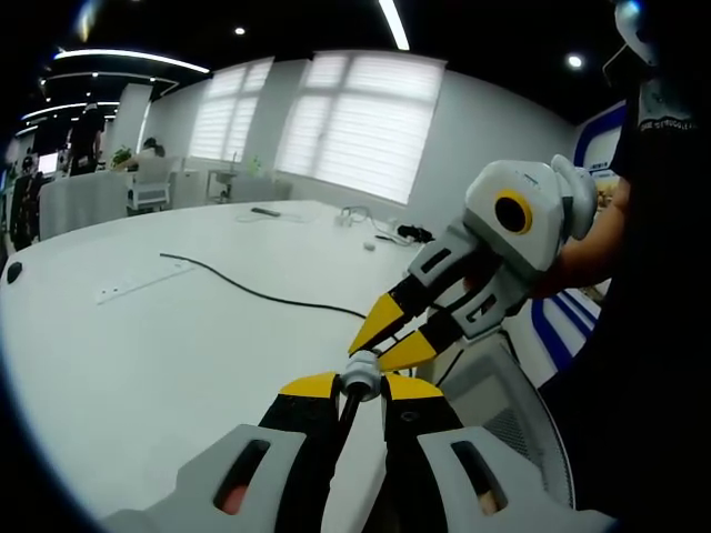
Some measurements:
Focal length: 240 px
(1) I'd like to know which is nearer the camera: the spot at pixel column 390, row 144 or the gland located at column 359, row 372.
Solution: the gland located at column 359, row 372
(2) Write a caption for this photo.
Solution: Two yellow-tipped grippers hold a small grey fitting on a black cable above a white table in an office.
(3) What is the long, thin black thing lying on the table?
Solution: a black cable
(4) How far is the spot at pixel column 458, row 138 from where the picture was taken? A rough figure will do.
Solution: 6 feet
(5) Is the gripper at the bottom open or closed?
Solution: It is closed around a small grey fitting.
